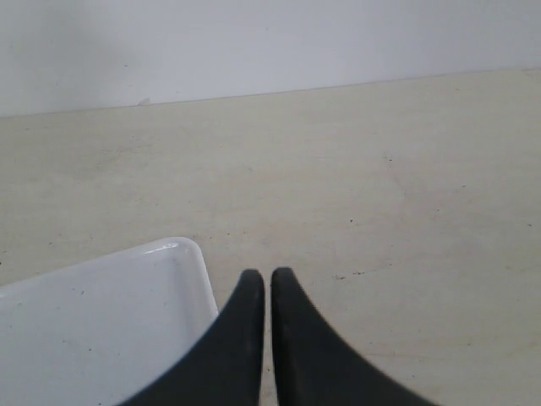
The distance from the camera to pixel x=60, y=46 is 25.5in.
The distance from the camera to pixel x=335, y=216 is 16.6in.
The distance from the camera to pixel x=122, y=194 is 19.4in.
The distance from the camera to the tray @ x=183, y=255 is 15.4in.
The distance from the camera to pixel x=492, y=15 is 25.0in.
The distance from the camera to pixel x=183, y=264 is 15.1in.
